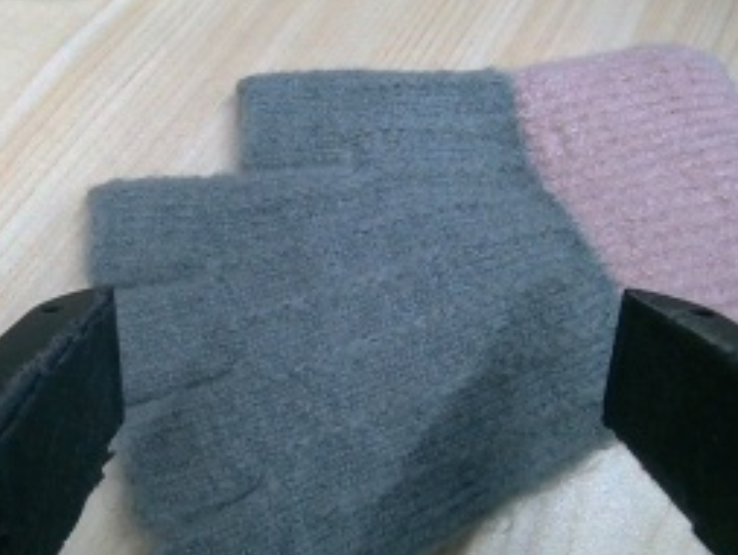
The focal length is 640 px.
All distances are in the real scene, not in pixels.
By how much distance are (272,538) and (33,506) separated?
0.059 m

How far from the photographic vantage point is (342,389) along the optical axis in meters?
0.129

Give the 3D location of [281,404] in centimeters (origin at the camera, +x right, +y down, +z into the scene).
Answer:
(-1.8, 2.5, 12.6)

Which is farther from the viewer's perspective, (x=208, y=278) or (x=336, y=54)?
(x=336, y=54)

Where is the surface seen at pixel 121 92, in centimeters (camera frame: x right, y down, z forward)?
(-6.0, -4.5, 14.9)

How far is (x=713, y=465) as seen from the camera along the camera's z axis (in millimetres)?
80

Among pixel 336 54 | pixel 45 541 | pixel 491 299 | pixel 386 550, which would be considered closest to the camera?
pixel 45 541

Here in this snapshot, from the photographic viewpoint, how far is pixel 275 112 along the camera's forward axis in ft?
0.498

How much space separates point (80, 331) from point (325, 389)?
0.199ft

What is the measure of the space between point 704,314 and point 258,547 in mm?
83

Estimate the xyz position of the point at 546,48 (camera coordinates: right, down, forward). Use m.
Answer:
(0.048, -0.062, 0.177)

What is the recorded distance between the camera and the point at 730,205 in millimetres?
165

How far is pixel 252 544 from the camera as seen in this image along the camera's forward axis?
11.4 centimetres

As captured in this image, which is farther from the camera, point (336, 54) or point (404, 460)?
point (336, 54)

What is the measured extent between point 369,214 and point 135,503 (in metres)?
0.078

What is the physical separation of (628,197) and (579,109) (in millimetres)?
27

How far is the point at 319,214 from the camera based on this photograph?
0.144 metres

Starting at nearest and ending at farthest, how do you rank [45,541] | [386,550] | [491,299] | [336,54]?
[45,541] < [386,550] < [491,299] < [336,54]

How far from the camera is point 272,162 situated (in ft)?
0.482

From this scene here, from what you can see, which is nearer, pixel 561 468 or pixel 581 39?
pixel 561 468

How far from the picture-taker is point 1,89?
144 mm

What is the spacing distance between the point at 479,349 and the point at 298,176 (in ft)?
0.185

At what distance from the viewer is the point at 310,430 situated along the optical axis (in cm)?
12.5
